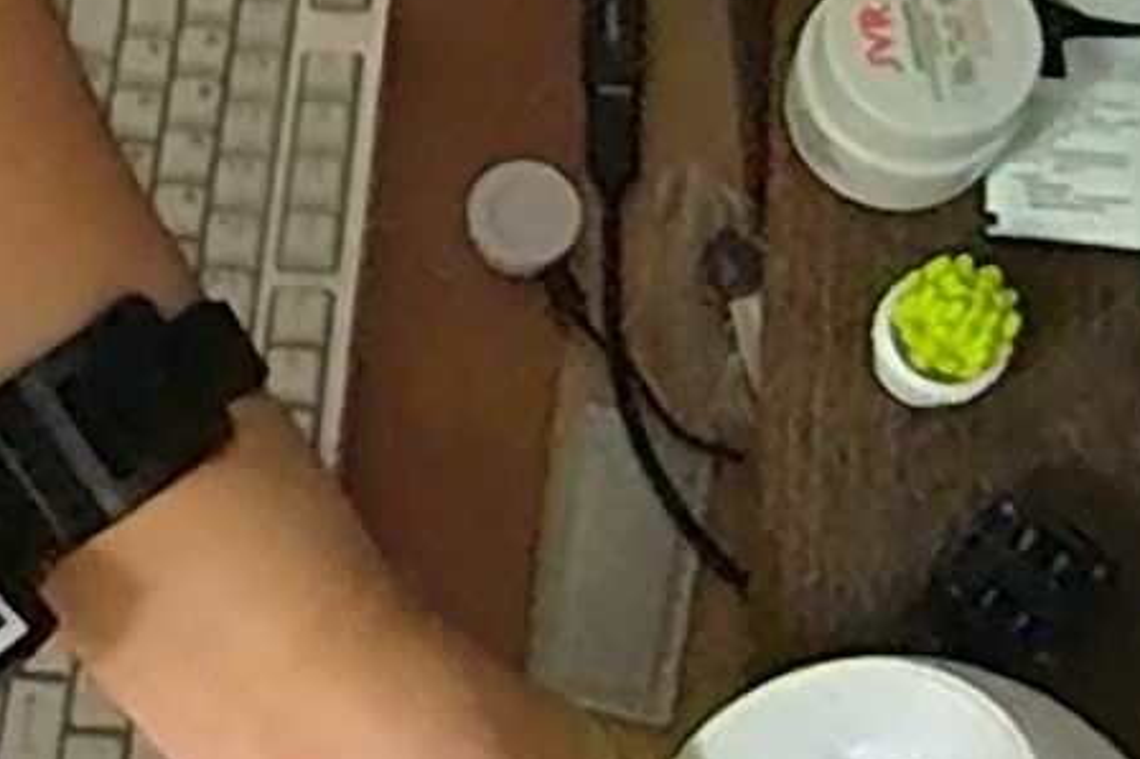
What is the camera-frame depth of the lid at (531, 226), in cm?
62.6
